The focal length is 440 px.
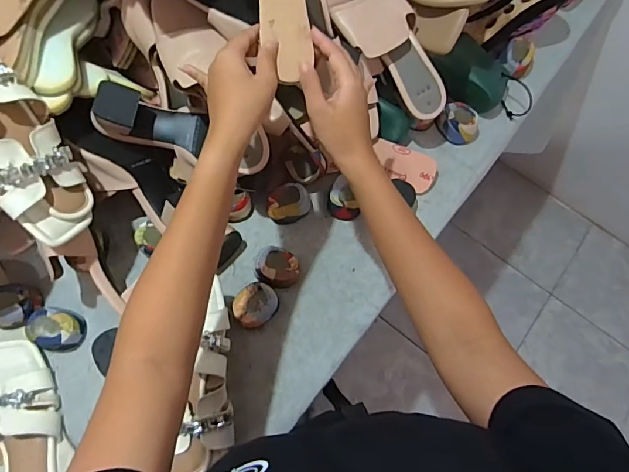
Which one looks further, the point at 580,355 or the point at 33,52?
the point at 580,355

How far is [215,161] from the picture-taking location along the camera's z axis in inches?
14.46

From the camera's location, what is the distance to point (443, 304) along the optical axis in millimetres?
383

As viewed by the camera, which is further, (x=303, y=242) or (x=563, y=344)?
(x=563, y=344)

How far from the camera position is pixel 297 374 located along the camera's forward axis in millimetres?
562

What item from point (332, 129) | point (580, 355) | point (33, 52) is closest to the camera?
point (332, 129)

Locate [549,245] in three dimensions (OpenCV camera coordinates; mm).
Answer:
(762, 31, 1429)

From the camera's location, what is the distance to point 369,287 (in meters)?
0.61

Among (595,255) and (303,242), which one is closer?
(303,242)

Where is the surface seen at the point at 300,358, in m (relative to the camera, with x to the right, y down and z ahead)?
(-0.018, 0.159, 0.572)

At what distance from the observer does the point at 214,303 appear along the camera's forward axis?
0.53 meters

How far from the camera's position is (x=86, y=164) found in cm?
55.3

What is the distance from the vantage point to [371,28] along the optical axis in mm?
553

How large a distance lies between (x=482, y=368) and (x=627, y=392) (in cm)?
123.9

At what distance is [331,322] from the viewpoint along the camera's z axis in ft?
1.95

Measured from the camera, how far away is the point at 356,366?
4.135 ft

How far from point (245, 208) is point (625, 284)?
4.492 feet

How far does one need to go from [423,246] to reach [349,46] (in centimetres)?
30.7

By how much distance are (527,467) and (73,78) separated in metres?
0.59

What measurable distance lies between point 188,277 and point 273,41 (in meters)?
0.23

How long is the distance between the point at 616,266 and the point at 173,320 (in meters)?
1.55

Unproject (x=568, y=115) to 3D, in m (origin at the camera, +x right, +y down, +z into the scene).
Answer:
(0.681, -0.322, 1.171)

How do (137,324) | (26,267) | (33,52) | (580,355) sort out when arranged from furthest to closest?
(580,355) → (26,267) → (33,52) → (137,324)
